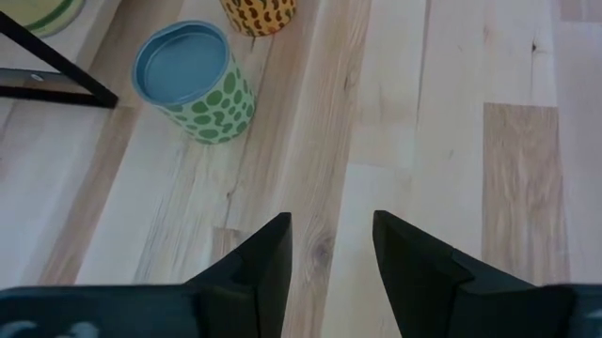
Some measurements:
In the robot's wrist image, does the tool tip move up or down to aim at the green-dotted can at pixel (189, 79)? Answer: Up.
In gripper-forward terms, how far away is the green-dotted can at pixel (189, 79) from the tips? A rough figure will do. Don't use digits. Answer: Ten centimetres.
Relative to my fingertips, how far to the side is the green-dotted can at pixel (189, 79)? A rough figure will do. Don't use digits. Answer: Eight centimetres to the left.
